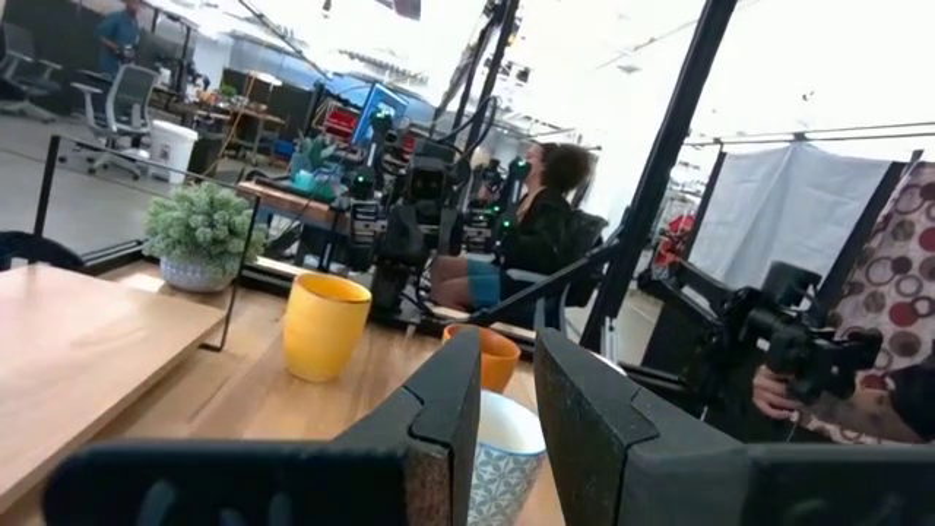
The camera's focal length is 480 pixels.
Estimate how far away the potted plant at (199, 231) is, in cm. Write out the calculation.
Actual size ≈ 14.0 cm
Opposite edges: (177, 189), (227, 285)
Size in pixels = √((227 − 177)² + (285 − 189)²) = 108 px
Distance from the camera = focal length × actual size ÷ size in pixels = 480 × 14.0 ÷ 108 = 62.2 cm
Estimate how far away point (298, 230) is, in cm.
204.1
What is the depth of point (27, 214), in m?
2.893
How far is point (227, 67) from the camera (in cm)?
459.2
